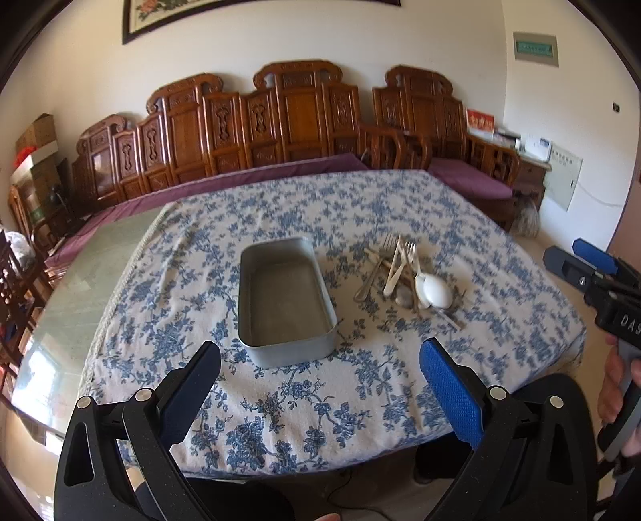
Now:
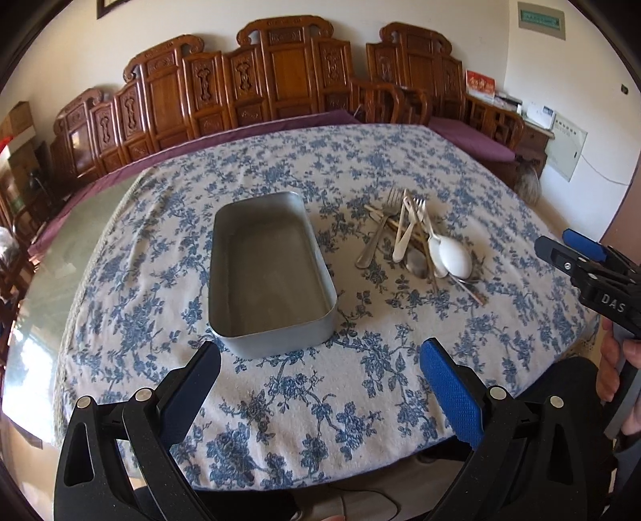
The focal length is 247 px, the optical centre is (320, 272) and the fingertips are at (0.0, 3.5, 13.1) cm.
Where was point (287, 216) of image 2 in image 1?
[299, 258]
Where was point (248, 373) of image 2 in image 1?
[265, 379]
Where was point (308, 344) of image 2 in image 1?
[314, 357]
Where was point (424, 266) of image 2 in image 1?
[410, 299]
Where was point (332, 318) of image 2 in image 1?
[333, 337]
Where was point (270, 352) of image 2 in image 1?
[283, 363]
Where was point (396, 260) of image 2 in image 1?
[386, 294]
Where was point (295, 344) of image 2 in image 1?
[303, 357]
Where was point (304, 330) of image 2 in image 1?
[310, 345]
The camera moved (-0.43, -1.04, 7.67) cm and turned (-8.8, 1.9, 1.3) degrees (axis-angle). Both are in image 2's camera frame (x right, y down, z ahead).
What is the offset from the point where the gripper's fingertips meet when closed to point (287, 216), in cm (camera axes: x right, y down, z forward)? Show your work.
In image 1: (299, 258)
Lens distortion: small
Corrected for the turn = (299, 258) rotated by (8.8, -1.9, -1.3) degrees = (289, 220)
Parallax in y = 220 - 216 = 4 px, too small to triangulate
Depth by eye: about 36.0 cm
Right of the camera: about -4.9 cm
Down from the camera: about -8.4 cm
From the fingertips = (right, down, depth) - fingertips = (-4.9, -8.4, 36.0) - (0.0, 3.5, 13.1) = (-4.9, -11.9, 22.9) cm
Would closing now pinch that exact spot? no
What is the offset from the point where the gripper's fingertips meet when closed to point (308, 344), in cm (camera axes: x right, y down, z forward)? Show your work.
In image 1: (314, 357)
Lens distortion: too large to triangulate
Depth by eye: about 23.4 cm
Right of the camera: about -1.1 cm
Down from the camera: about 7.0 cm
From the fingertips = (right, down, depth) - fingertips = (-1.1, 7.0, 23.4) - (0.0, 3.5, 13.1) = (-1.1, 3.5, 10.3) cm
Would closing now pinch that exact spot? no
